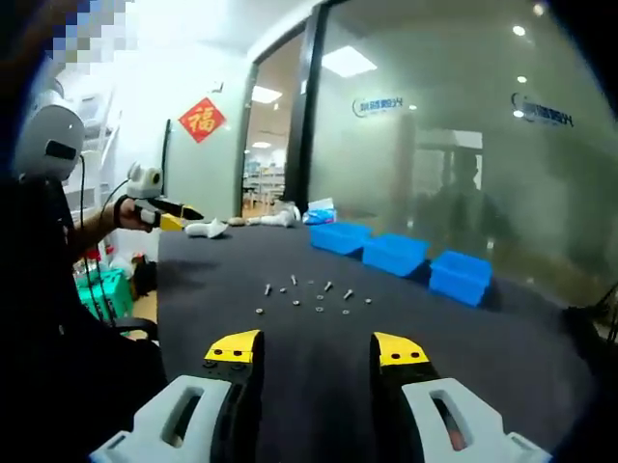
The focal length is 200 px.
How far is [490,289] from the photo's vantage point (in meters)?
0.332

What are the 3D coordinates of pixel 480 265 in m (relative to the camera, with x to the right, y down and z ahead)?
(0.376, 0.065, 0.366)

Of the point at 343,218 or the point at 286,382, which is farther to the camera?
the point at 343,218

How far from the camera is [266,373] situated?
15.7cm

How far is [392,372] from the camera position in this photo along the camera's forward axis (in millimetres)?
65

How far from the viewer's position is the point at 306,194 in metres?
1.071

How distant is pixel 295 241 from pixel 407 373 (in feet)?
1.770

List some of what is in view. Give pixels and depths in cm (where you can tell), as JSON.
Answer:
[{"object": "frosted glass wall", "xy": [463, 125]}, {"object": "dark table", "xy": [415, 318], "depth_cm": 25.6}]

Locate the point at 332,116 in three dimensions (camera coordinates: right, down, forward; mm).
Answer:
(64, -583, 854)

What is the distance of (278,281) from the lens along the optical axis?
34.5cm

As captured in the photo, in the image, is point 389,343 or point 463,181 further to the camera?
point 463,181

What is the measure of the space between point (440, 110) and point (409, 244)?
1.531 ft

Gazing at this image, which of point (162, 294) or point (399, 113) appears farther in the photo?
point (399, 113)

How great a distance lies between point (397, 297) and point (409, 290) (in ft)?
0.142

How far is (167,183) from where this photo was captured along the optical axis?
4.419 ft

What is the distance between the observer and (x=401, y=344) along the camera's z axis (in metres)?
0.083

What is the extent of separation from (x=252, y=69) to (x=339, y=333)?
2240 millimetres

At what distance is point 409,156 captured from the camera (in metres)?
0.618
